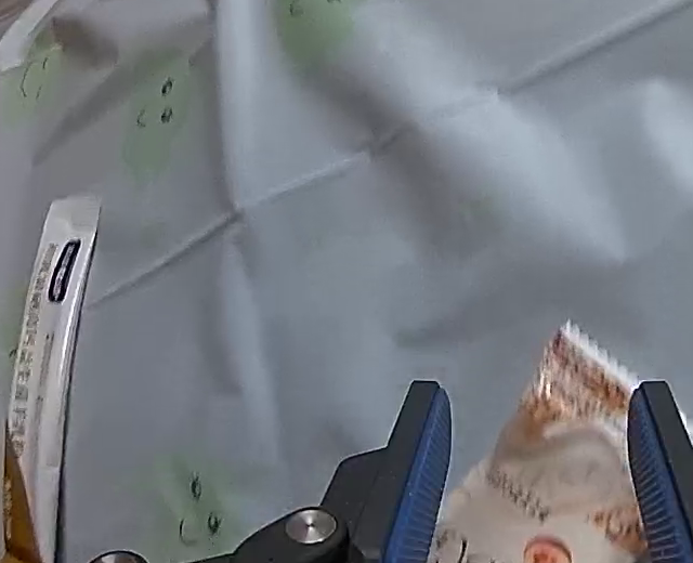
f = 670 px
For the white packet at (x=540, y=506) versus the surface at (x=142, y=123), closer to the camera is the white packet at (x=540, y=506).
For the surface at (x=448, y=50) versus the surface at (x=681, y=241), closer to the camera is the surface at (x=681, y=241).
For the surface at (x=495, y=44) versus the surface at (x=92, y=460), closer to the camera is the surface at (x=495, y=44).
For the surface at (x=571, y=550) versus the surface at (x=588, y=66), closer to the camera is the surface at (x=571, y=550).
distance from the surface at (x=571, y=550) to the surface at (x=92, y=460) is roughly 20 centimetres
